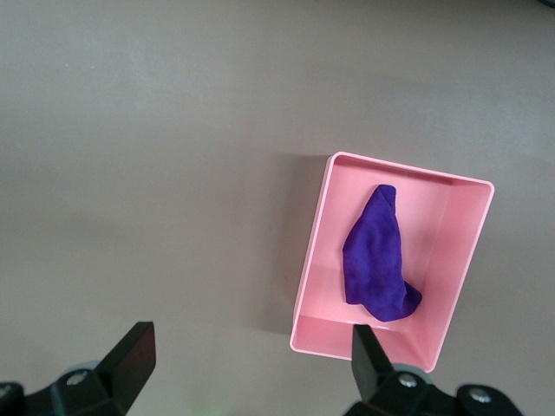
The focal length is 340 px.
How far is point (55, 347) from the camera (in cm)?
64.8
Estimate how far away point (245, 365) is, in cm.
65.4
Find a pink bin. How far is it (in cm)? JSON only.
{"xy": [442, 207], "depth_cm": 58.4}
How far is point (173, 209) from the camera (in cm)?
58.7
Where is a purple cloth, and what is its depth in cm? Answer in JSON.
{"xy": [375, 283], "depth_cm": 58.3}
